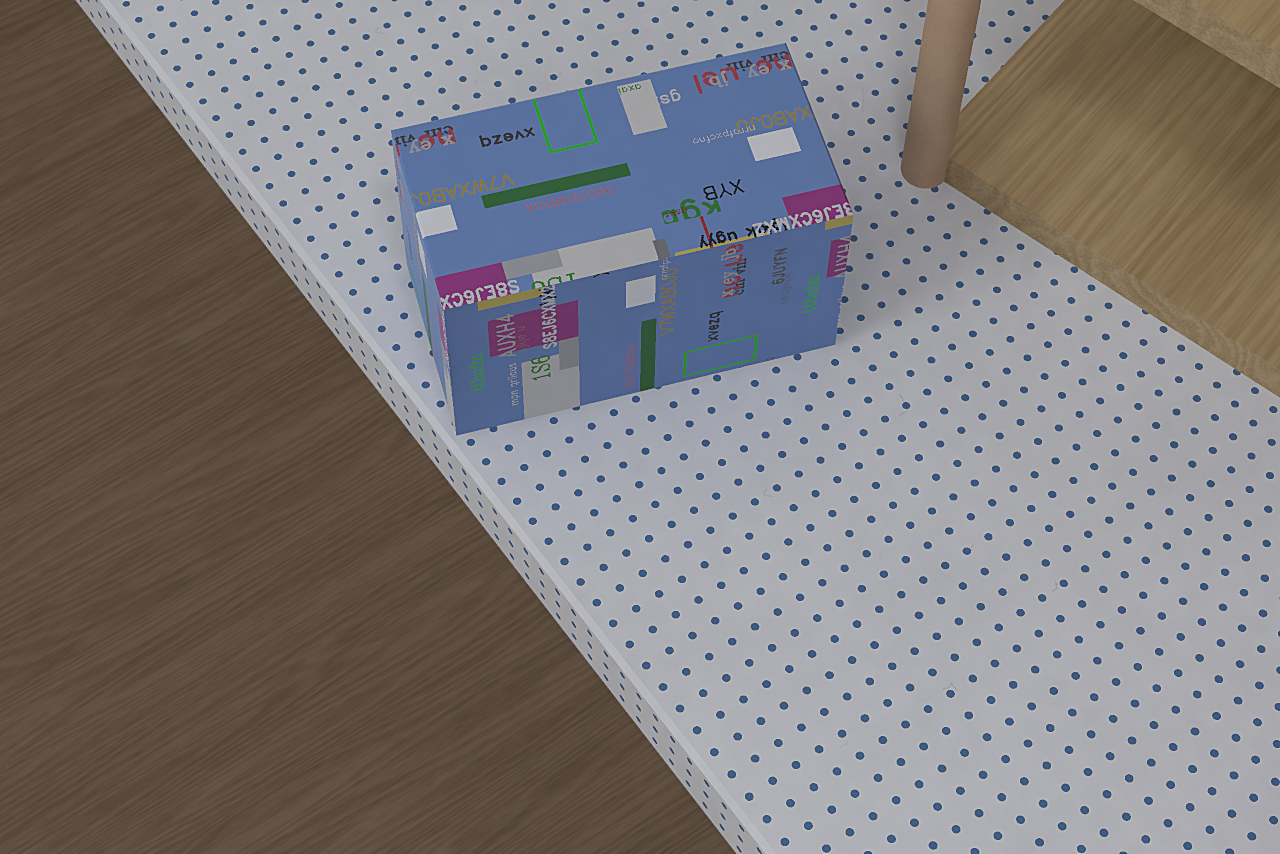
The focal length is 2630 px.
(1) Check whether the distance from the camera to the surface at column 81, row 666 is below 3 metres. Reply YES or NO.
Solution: YES
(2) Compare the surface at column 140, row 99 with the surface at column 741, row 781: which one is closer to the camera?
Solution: The surface at column 741, row 781
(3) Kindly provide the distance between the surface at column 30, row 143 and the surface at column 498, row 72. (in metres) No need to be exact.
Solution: Approximately 1.2 metres
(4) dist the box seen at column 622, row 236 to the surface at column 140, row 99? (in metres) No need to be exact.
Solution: Approximately 1.3 metres
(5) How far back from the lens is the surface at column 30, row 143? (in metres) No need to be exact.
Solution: Approximately 2.0 metres
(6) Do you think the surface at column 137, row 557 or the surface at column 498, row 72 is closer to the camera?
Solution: The surface at column 498, row 72
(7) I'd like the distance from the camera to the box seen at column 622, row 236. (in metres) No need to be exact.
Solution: Approximately 0.8 metres
